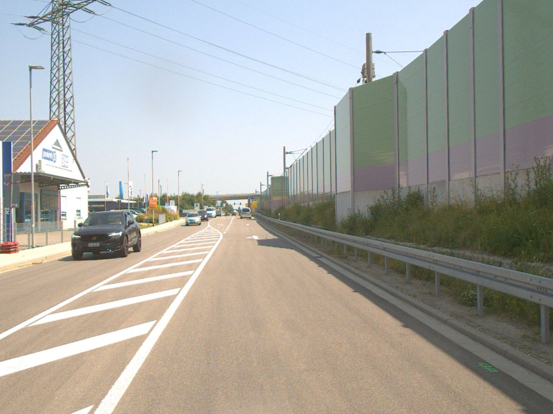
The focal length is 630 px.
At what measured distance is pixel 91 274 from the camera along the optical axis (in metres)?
16.1

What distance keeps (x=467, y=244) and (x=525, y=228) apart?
288 centimetres

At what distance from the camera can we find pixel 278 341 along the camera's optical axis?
7.39 metres

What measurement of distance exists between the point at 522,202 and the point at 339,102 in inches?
760

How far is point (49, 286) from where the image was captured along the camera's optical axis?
13762mm

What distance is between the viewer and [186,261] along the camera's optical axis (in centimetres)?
1922

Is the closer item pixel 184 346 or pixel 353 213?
pixel 184 346

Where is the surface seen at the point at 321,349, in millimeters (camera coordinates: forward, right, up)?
(7065, 508, -1526)

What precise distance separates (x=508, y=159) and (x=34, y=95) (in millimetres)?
20311

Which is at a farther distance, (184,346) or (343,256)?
(343,256)

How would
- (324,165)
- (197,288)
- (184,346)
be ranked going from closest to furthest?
(184,346) → (197,288) → (324,165)

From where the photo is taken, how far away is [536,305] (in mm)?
8861

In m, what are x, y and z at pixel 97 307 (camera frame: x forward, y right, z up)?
(10.21, -2.92, -1.57)

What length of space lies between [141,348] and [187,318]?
7.21 feet

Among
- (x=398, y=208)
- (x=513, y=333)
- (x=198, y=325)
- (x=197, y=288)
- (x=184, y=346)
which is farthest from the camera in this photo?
(x=398, y=208)

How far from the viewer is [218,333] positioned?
7964mm

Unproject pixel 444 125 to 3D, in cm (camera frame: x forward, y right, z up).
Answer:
(2044, 547, 251)

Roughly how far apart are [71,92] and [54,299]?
6129 cm

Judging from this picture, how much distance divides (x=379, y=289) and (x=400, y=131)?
14.2 metres

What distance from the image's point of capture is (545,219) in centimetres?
1206

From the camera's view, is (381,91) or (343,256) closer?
(343,256)

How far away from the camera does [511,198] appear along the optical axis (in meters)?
14.6

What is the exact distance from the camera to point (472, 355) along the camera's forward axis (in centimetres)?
680
